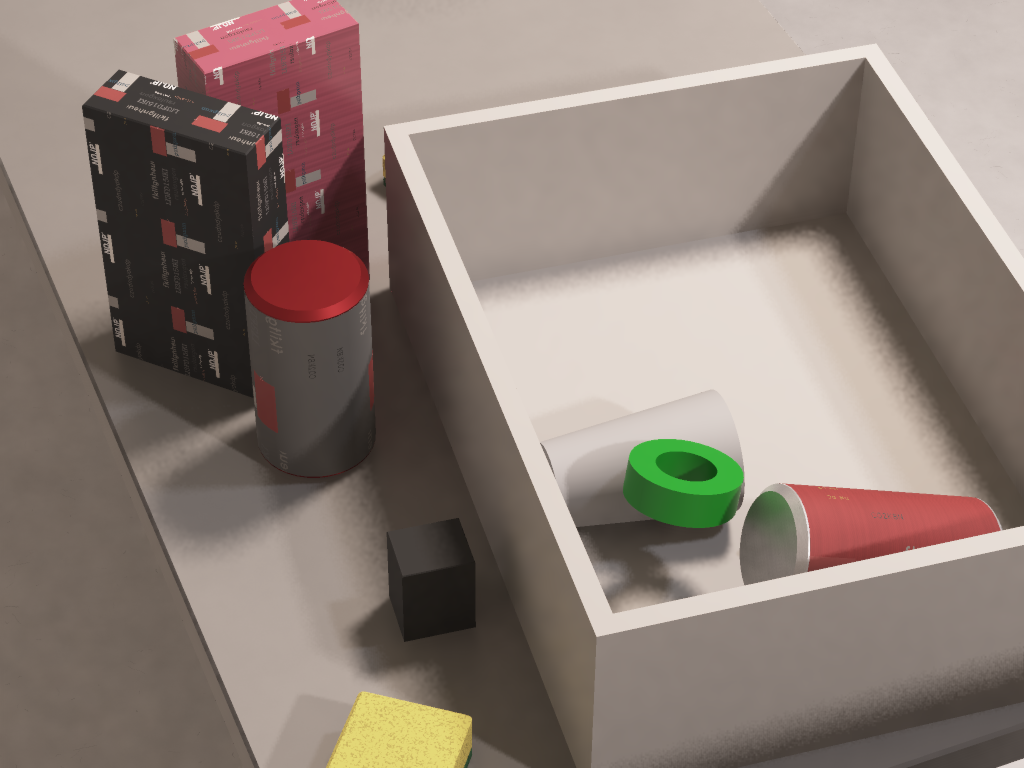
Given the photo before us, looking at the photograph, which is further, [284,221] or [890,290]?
[890,290]

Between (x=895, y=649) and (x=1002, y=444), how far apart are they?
0.216m

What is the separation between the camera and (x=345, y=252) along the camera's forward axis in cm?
132.5

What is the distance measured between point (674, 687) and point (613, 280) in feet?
1.259

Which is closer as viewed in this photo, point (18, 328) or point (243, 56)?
point (243, 56)

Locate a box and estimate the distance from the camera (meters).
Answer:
(183, 221), 1.351 meters

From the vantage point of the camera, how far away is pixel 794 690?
119.7 cm

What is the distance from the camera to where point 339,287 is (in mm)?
1304

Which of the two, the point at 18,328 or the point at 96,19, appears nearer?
the point at 96,19

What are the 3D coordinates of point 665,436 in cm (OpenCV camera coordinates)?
(8.0, 2.8, 130.5)

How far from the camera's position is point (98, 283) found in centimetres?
149.4

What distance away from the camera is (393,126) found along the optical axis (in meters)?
1.411

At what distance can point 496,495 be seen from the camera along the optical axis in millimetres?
1293

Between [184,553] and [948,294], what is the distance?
451 millimetres

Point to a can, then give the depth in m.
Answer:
[311,357], 1.307 m

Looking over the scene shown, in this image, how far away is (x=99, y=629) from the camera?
213.8cm

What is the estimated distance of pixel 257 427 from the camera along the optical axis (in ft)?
4.501

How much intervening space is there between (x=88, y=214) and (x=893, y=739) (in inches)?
24.12

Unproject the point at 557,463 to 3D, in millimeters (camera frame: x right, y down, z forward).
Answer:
(24, 41, 1298)
